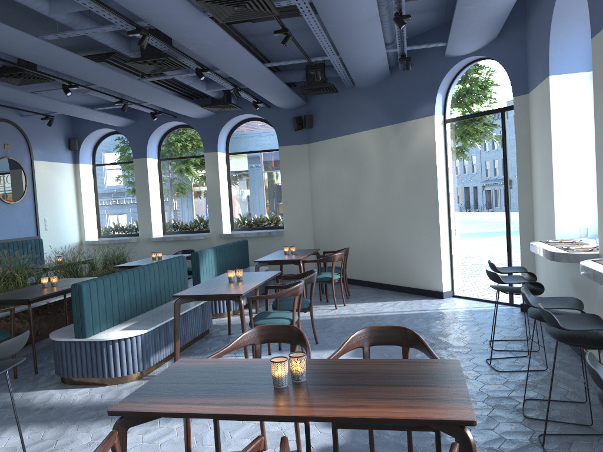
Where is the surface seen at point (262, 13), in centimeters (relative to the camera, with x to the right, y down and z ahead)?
(-37, -203, 500)

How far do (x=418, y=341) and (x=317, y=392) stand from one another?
3.15 feet

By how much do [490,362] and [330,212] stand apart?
5567mm

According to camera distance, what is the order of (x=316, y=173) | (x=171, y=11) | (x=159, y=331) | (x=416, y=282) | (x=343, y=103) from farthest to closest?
(x=316, y=173), (x=343, y=103), (x=416, y=282), (x=159, y=331), (x=171, y=11)

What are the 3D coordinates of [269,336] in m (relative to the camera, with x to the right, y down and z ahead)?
(-0.20, 0.70, 3.29)

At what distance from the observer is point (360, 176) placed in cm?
903

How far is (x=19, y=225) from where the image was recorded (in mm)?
9717

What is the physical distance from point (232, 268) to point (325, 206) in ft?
7.99

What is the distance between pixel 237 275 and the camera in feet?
18.3

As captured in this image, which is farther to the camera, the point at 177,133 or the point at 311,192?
the point at 177,133

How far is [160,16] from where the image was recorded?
4.93 m

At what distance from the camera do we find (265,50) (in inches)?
315

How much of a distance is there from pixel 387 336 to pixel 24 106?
9517mm

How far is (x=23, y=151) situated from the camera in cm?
993

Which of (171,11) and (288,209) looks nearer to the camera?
(171,11)

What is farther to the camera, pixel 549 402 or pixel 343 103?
pixel 343 103

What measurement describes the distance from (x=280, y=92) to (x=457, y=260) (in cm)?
396

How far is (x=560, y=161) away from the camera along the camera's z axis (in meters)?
5.37

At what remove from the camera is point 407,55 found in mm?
7889

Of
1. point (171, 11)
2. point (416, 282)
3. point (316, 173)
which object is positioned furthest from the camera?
point (316, 173)

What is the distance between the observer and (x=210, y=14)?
5.24 meters

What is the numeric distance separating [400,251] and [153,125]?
5927 mm

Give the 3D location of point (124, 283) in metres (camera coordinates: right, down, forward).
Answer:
(-1.80, 0.59, 5.32)
